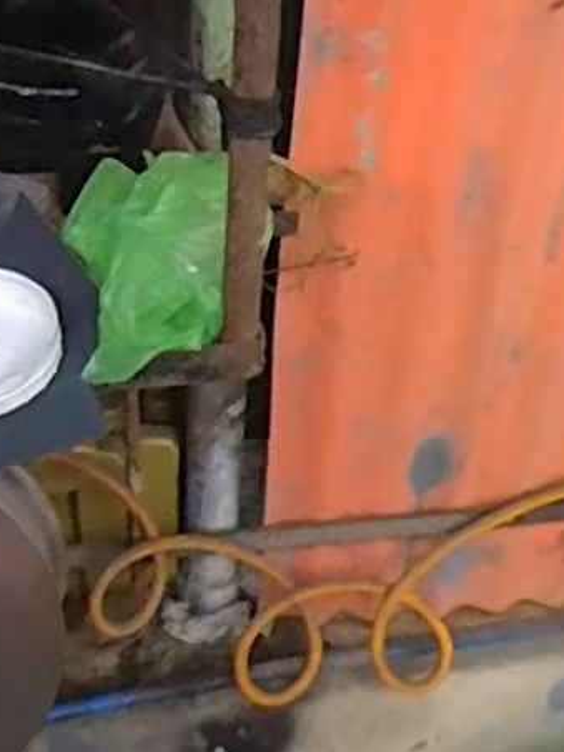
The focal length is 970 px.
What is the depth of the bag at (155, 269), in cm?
55.3
